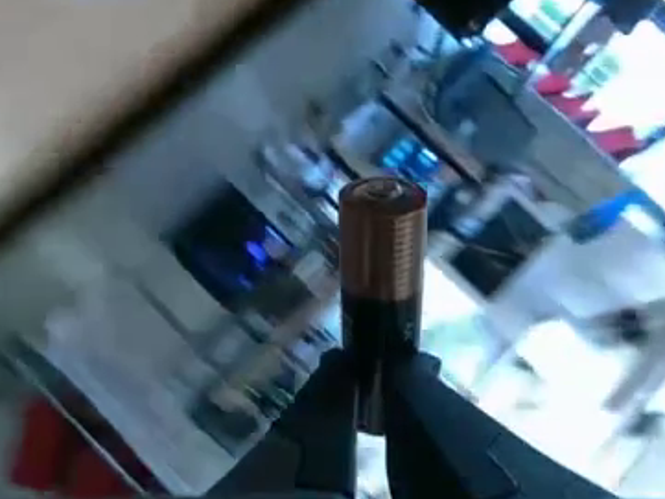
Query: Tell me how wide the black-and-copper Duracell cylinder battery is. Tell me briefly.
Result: Somewhere near 0.013 metres.
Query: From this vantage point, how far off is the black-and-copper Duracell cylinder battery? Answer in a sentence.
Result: The black-and-copper Duracell cylinder battery sits about 0.097 metres away.
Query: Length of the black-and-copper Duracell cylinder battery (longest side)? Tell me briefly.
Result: About 0.041 metres, I think.
